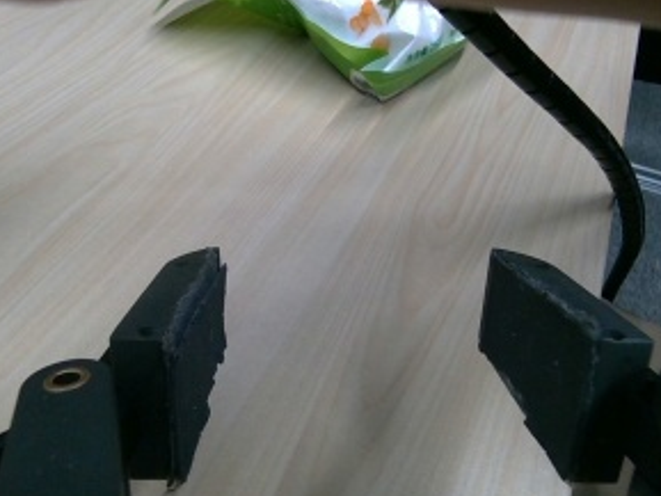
Input: From where the camera is, is the surface at (490, 465) the more distant one compared to the surface at (428, 76)? Reply YES or NO.
Output: NO.
Input: Of the surface at (138, 316) and the surface at (346, 437), which one is farther from the camera?
Output: The surface at (346, 437).
Input: What's the range from the camera to the surface at (300, 323)? (in millimetres)
Output: Approximately 191 mm.
Input: Compared with the surface at (458, 133), is the surface at (316, 465) closer to the camera? Reply YES or NO.
Output: YES.
Input: How far is the surface at (316, 465) to the surface at (458, 133)? (in millimetres)
Output: Approximately 192 mm.
